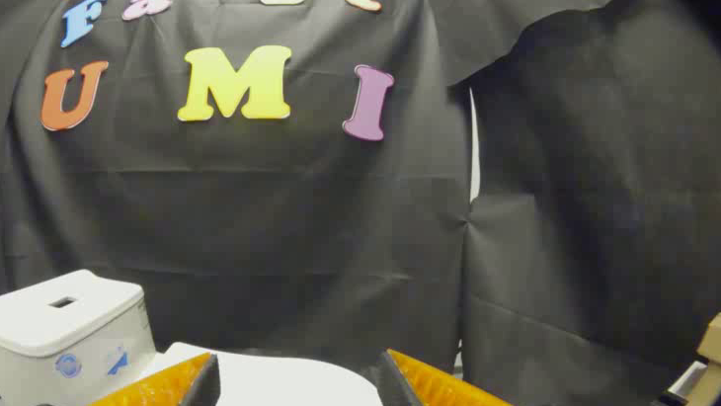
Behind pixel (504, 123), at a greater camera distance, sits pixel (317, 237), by 0.223 m.
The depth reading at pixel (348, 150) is 1.096 m.
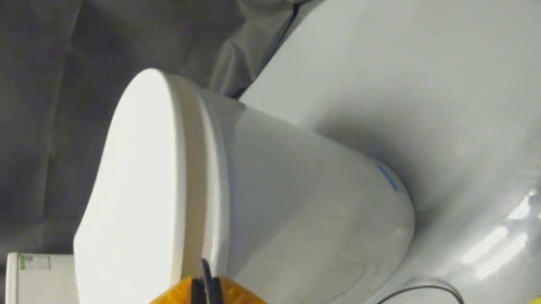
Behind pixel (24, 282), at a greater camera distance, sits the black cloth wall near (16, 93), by 0.265 m.
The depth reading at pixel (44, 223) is 0.967 m.
